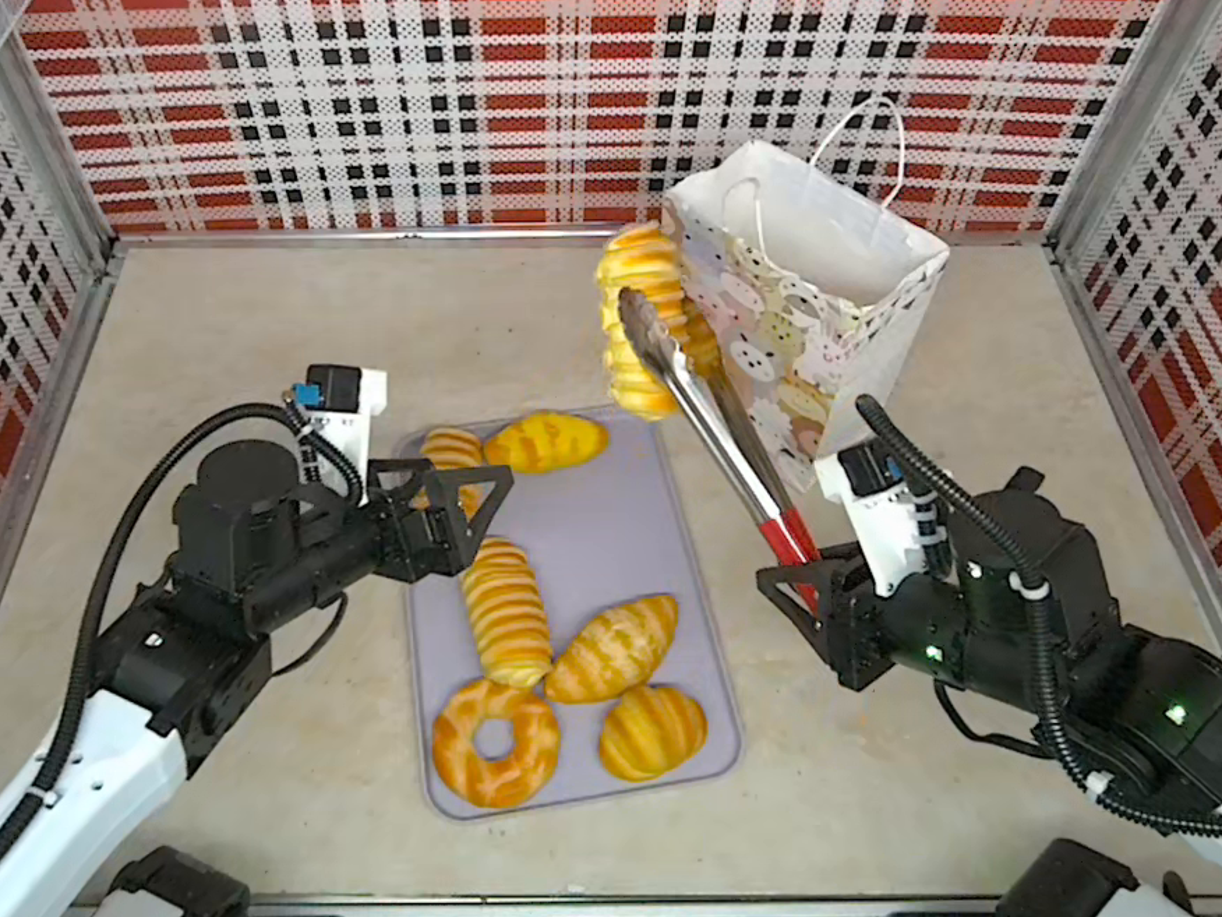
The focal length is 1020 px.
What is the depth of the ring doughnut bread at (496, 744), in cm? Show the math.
Endpoints: (431, 744), (562, 744)
Physical size ≈ 10.8 cm
Size in the image = 562 − 431 = 131 px
Distance = focal length × physical size / size in the image = 1020 × 10.8 / 131 = 84.1 cm
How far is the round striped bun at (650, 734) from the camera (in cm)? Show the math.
Endpoints: (612, 772), (688, 696)
Physical size ≈ 8.6 cm
Size in the image = √((688 − 612)² + (772 − 696)²) = 107 px
Distance = focal length × physical size / size in the image = 1020 × 8.6 / 107 = 82.0 cm
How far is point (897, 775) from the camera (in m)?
0.847
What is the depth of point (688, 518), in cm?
98.4
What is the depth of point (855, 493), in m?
0.629
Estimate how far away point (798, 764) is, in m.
0.847
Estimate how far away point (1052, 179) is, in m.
1.211
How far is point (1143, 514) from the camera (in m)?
1.011
